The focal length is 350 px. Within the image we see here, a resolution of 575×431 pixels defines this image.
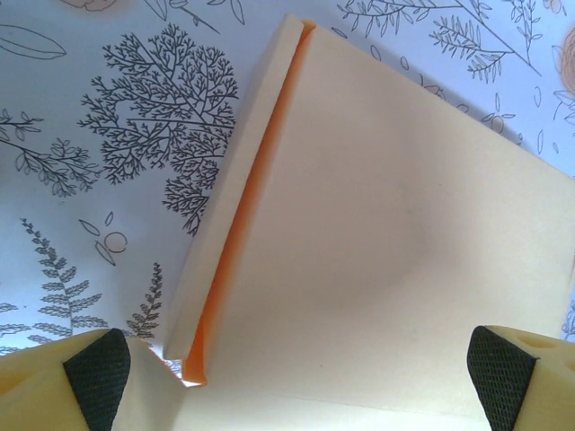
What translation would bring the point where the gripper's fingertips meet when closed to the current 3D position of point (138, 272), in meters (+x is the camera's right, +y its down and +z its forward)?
(-0.057, -0.014, 0.032)

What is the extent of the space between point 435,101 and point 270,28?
0.228 ft

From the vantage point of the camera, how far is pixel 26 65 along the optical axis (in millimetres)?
108

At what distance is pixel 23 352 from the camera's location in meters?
0.077

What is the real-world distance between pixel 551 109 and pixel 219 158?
0.189 meters

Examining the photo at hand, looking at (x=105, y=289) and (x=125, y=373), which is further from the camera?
(x=105, y=289)

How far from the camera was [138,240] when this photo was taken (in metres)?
0.125

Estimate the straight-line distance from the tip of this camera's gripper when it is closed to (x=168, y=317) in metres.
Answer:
0.060

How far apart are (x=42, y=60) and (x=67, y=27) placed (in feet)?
0.044

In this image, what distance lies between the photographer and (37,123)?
111mm

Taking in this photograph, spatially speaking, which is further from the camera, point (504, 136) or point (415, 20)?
point (504, 136)

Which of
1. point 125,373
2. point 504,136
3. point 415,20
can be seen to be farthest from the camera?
point 504,136

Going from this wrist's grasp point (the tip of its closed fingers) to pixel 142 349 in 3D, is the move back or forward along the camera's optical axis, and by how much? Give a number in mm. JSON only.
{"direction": "forward", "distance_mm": 34}

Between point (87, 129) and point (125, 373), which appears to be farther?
point (87, 129)

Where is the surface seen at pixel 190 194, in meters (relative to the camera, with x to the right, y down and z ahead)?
(-0.037, -0.008, 0.130)

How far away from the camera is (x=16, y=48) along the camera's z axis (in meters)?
0.107

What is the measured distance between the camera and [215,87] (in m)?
0.129

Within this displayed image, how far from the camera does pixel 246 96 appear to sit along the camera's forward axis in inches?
5.19

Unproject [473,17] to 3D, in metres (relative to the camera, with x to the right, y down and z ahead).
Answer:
(0.090, -0.097, 0.169)

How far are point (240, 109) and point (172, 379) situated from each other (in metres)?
0.101

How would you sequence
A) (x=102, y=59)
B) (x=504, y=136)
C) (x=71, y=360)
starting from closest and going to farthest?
(x=71, y=360) → (x=102, y=59) → (x=504, y=136)

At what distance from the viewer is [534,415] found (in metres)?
0.070

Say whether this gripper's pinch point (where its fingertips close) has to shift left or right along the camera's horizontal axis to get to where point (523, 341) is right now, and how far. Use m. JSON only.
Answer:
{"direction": "right", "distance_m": 0.051}

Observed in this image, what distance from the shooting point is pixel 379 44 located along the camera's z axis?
0.499 feet

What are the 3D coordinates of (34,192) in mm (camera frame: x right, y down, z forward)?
(-83, -8, 112)

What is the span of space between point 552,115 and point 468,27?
76 millimetres

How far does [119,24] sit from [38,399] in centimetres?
11.2
